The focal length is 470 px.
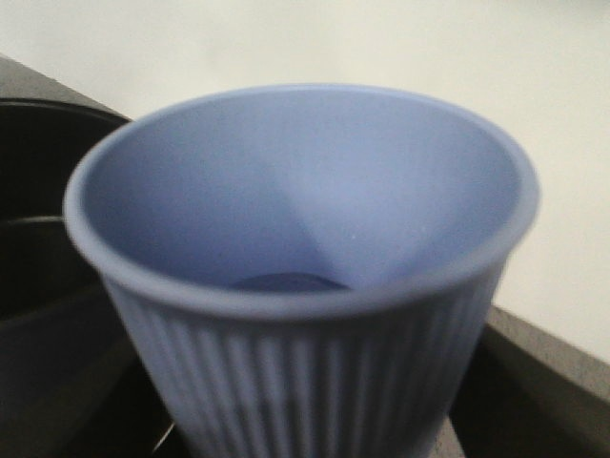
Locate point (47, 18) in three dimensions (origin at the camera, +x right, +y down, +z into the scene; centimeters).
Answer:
(-31.9, -24.4, 57.4)

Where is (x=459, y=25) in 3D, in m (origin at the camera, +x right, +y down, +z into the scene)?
(0.112, -0.143, 0.348)

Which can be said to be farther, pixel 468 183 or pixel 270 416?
pixel 468 183

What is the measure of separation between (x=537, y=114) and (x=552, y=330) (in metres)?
0.193

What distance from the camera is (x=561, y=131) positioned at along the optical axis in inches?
13.54

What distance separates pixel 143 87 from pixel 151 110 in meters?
0.026

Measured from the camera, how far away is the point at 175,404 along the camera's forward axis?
80 mm

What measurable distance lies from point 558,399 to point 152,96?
0.539m

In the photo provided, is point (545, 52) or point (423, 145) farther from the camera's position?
point (545, 52)

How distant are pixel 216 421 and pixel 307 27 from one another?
15.29 inches

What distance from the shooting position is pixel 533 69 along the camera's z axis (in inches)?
13.25

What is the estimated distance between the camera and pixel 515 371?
0.083 meters

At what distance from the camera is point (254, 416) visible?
0.070 m

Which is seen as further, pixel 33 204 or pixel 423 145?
pixel 33 204

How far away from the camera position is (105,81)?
57.0 centimetres

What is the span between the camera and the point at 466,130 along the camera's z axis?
9.9cm

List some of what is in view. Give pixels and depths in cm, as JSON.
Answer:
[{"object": "light blue ribbed cup", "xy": [305, 239], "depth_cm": 13.9}]

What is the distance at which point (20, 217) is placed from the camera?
1.039 feet
